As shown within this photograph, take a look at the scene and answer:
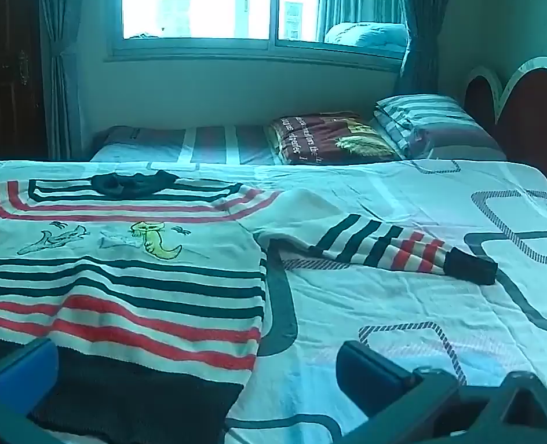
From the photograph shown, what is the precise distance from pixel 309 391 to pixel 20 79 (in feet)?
7.719

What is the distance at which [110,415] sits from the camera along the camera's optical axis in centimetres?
33.4

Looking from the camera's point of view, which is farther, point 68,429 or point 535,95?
point 535,95

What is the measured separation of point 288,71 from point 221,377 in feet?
6.890

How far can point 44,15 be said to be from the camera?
5.827 feet

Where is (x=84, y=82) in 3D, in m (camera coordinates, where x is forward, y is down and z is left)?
(2.060, -0.768, 0.988)

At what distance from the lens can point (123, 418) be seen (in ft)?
1.093

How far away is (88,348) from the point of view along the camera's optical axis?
1.300 ft

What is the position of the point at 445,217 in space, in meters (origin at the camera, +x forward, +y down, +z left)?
(0.750, -0.011, -0.319)

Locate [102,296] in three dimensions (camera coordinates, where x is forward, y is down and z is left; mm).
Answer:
(448, 84, 190)

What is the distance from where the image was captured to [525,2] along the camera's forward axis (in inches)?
67.39

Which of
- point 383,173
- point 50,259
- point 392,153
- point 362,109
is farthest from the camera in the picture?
point 362,109

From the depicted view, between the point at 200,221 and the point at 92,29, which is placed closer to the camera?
the point at 200,221

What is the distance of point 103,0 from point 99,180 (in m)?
1.666

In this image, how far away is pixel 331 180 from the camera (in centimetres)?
86.8

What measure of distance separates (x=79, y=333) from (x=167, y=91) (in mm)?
1981

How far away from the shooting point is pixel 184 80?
217.3 centimetres

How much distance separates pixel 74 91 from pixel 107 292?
6.161 ft

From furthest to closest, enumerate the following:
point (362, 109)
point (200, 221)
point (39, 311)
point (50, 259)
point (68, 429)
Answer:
point (362, 109) → point (200, 221) → point (50, 259) → point (39, 311) → point (68, 429)

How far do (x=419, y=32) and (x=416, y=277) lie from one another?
2.063 metres

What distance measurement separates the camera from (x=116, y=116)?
2.175 metres

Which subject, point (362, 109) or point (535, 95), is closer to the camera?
point (535, 95)

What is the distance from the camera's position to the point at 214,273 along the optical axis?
0.544 metres
